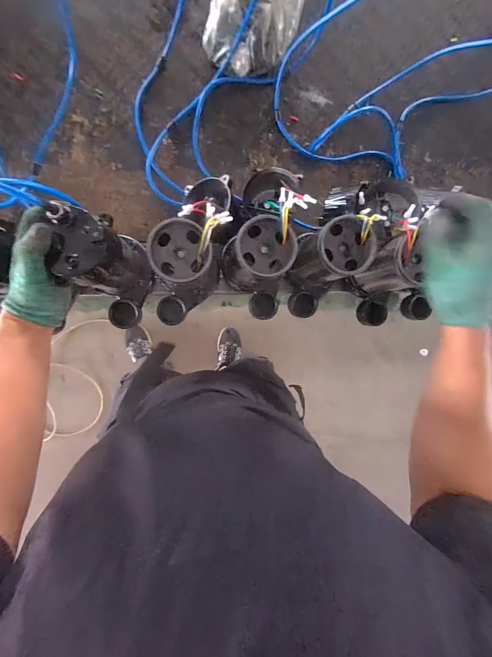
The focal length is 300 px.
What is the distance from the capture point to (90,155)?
565 millimetres

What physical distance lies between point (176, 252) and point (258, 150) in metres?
0.332

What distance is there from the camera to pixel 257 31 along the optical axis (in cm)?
56.3

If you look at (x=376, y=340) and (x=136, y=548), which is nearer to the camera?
(x=136, y=548)

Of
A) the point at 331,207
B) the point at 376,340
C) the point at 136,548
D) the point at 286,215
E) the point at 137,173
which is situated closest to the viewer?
the point at 136,548

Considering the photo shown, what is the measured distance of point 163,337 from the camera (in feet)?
4.550

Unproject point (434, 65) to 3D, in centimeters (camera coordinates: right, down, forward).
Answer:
(41.1, -57.3, 65.7)

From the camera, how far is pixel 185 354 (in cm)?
143.1

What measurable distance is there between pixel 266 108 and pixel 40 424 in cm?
68.0

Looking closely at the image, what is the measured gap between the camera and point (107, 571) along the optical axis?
182mm

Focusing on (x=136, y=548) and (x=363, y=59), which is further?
(x=363, y=59)

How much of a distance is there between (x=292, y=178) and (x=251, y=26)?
12.68 inches

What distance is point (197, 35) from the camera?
58.9cm

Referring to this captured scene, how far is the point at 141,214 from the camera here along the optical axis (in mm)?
599

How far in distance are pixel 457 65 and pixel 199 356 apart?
1272 millimetres

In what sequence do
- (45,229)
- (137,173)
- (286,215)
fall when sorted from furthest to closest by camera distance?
(137,173) > (286,215) > (45,229)

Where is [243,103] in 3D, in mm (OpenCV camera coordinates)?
(-4, -448, 601)

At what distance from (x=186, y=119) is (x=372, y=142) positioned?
37.7 cm

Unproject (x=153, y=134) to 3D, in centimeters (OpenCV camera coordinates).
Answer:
(-18.0, -37.8, 58.7)

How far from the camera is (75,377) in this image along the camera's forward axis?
137.2 cm

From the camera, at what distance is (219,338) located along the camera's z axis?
1.424 m

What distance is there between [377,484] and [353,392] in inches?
18.79

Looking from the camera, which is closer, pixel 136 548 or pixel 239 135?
pixel 136 548
